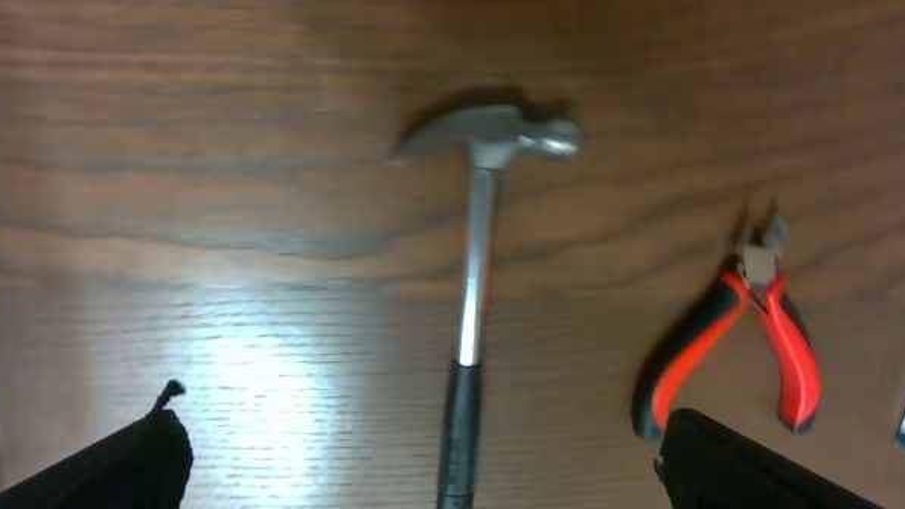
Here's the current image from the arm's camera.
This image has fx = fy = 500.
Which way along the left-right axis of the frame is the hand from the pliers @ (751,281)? Left
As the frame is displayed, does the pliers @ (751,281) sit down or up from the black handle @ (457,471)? Up
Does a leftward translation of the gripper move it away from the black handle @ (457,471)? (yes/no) Yes
